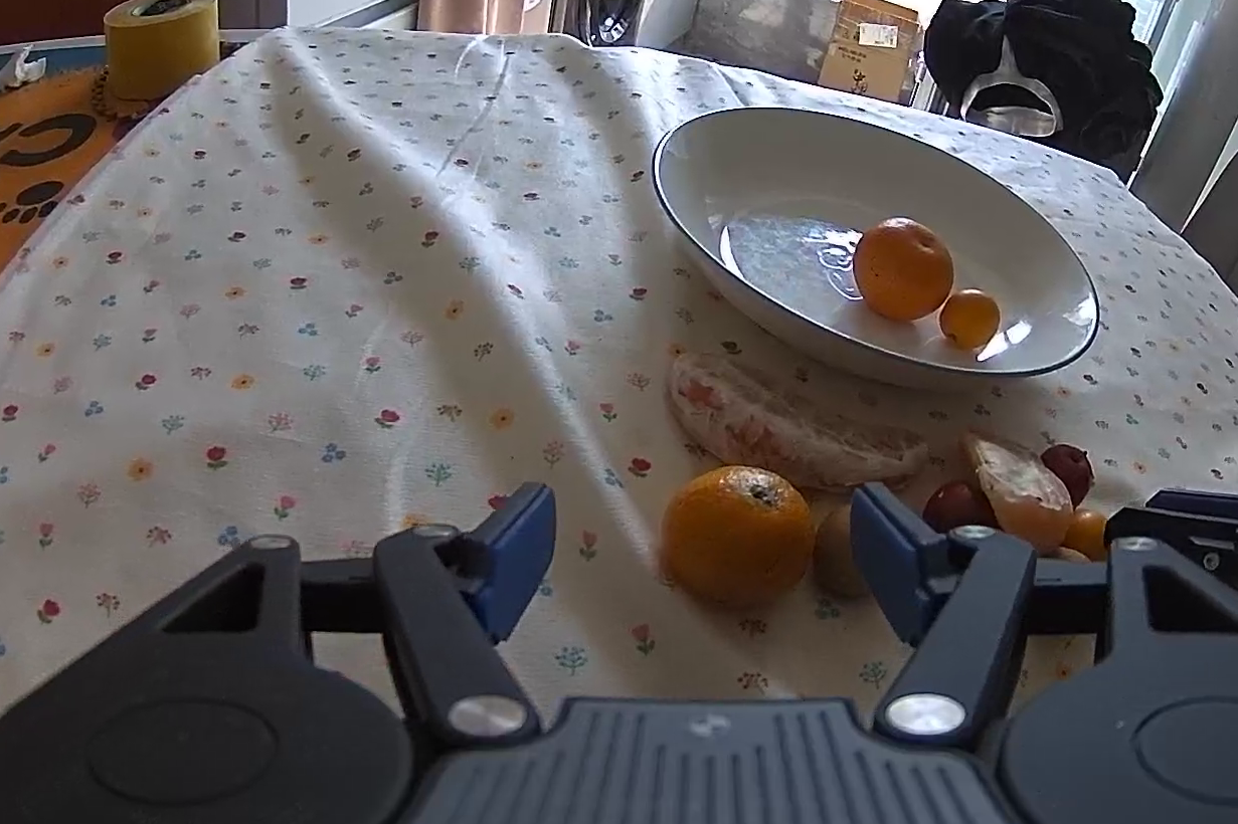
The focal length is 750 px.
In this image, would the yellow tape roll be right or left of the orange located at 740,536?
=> left
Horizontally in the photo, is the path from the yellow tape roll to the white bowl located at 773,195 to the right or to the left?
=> right
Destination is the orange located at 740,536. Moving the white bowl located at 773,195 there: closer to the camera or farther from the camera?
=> closer
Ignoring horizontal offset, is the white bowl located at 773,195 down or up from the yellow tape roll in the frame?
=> down
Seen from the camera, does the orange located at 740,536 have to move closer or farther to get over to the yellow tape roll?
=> farther
